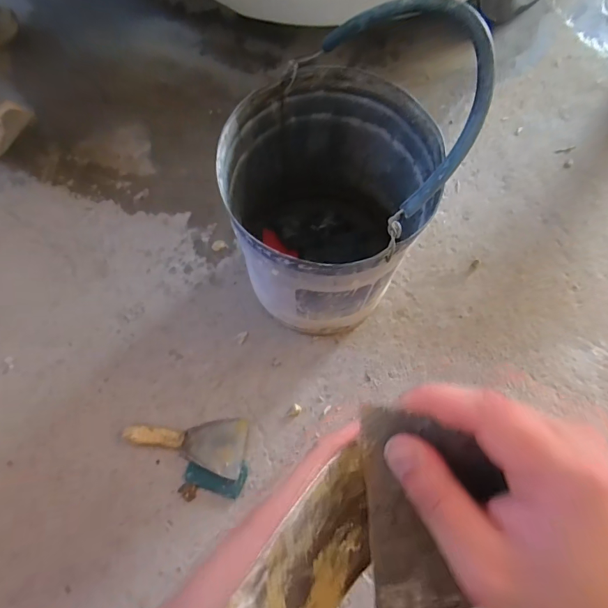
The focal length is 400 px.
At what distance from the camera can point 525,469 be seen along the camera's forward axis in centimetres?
15.8

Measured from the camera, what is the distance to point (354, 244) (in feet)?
2.65

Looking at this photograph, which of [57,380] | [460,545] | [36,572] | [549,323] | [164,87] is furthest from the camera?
[164,87]

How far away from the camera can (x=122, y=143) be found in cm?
89.8

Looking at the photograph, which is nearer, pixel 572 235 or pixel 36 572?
pixel 36 572

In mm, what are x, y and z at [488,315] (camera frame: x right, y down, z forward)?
(363, 22, 781)

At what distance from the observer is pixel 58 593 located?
24.12 inches

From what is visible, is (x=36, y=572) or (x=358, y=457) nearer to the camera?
(x=358, y=457)

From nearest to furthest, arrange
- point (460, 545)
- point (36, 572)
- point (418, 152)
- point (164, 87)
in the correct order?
point (460, 545), point (418, 152), point (36, 572), point (164, 87)

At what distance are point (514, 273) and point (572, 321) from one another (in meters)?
0.15

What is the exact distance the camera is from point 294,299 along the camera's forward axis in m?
0.57

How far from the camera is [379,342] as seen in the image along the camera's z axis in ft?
2.46

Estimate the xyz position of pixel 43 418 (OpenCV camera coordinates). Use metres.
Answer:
(-0.445, 0.194, 0.691)

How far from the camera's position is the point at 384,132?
557mm

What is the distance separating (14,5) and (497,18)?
4.063 ft

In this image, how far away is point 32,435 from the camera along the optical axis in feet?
2.23

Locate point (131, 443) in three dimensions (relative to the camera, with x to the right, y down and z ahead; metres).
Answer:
(-0.284, 0.229, 0.666)

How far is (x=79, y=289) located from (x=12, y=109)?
335 millimetres

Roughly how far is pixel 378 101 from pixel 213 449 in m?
0.59

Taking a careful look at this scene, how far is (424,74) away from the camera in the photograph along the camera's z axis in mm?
1015

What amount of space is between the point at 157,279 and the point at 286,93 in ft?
1.44

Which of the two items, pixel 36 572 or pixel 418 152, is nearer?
pixel 418 152

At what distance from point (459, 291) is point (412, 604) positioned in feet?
2.16
